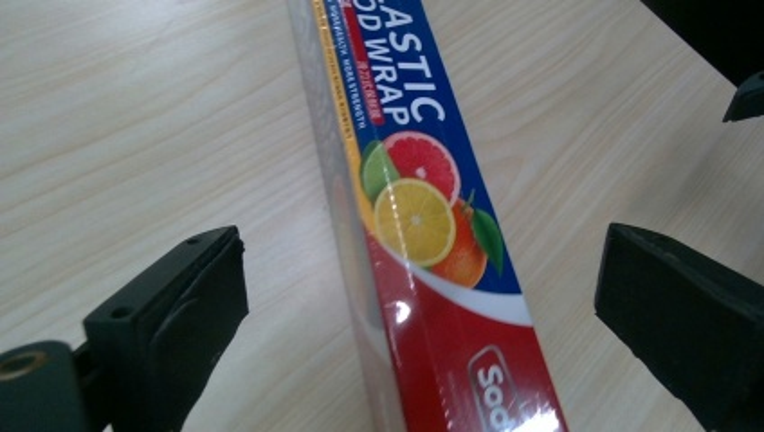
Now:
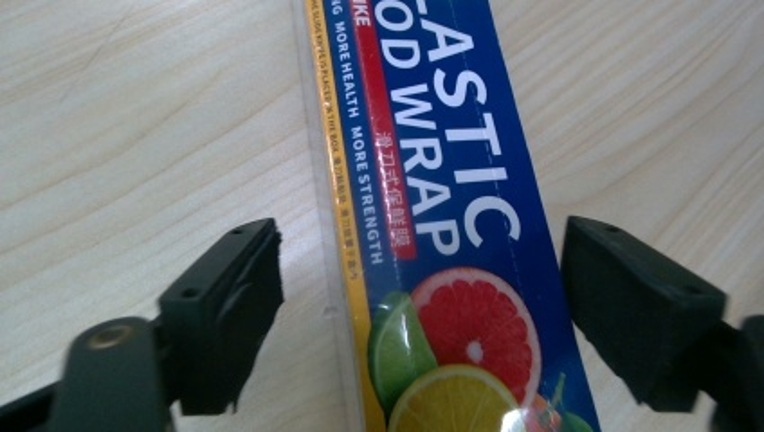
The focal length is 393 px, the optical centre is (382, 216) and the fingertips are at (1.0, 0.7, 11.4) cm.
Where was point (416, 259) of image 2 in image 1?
[384, 125]
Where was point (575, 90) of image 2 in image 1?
[491, 69]
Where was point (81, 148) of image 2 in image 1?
[147, 103]
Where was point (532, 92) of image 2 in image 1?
[461, 70]
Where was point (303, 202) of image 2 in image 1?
[304, 139]
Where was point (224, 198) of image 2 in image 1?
[250, 136]
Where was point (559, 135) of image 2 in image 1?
[481, 98]
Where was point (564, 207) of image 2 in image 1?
[488, 143]
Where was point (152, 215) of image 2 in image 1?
[199, 146]
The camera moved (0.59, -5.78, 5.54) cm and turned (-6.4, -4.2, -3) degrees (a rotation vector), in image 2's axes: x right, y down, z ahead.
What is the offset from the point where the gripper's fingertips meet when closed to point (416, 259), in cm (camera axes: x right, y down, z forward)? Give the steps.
Match in image 1: (384, 125)
Lens distortion: small
Corrected for the turn = (384, 125) rotated by (6.4, 4.2, 3) degrees = (420, 78)
Shift in y = 78 - 259 = -181 px
Pixels from centre = 78 - 216 = -138 px
Depth = (focal length * move down - pixels from centre * move ahead) / shift = (393 * (-5.78) - (-138) * 5.54) / (-181) = (-2271.54 - (-764.52)) / (-181) = -1507.02 / (-181) = 8.3 cm
Right of the camera = (x - centre x) * depth / focal length = (416 - 382) * 8.3 / 393 = 0.7 cm
Down from the camera = (y - centre y) * depth / focal length = (259 - 216) * 8.3 / 393 = 0.9 cm
From the fingertips = (right, down, depth) - fingertips = (0.7, 0.9, 8.3) - (1.0, 0.7, 11.4) = (-0.3, 0.2, -3.1) cm
Between the fingers? maybe
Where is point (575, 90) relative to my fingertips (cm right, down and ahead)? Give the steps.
Match in image 1: (491, 69)
Lens distortion: small
Corrected for the turn = (491, 69) rotated by (6.4, 4.2, 3) degrees = (539, 19)
Shift in y = 19 - 90 = -71 px
Pixels from centre = 19 - 216 = -197 px
Depth = (focal length * move down - pixels from centre * move ahead) / shift = (393 * (-5.78) - (-197) * 5.54) / (-71) = (-2271.54 - (-1091.38)) / (-71) = -1180.16 / (-71) = 16.6 cm
Right of the camera = (x - centre x) * depth / focal length = (575 - 382) * 16.6 / 393 = 8.2 cm
Down from the camera = (y - centre y) * depth / focal length = (90 - 216) * 16.6 / 393 = -5.3 cm
From the fingertips = (right, down, depth) - fingertips = (8.2, -5.3, 16.6) - (1.0, 0.7, 11.4) = (7.2, -6.0, 5.2) cm
Between the fingers? no
